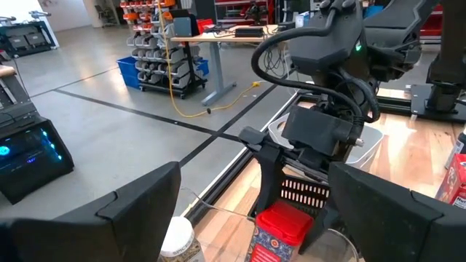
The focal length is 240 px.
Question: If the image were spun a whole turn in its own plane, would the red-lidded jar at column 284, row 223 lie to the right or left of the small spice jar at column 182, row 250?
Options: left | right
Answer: right

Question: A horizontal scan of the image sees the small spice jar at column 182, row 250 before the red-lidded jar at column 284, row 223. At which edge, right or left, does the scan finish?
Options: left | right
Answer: right

